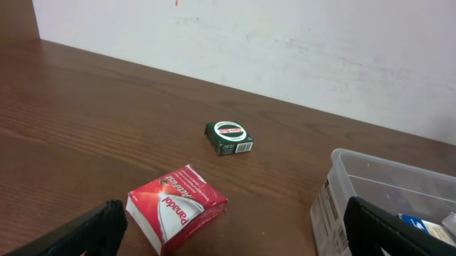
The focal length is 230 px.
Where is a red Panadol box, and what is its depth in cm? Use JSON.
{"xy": [176, 203], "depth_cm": 24.1}
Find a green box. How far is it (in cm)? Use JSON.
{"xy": [230, 139], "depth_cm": 37.5}
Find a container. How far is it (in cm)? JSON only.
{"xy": [412, 191], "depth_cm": 29.5}
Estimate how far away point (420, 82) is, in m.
0.553
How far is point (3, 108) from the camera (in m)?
0.358
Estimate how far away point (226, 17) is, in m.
0.527
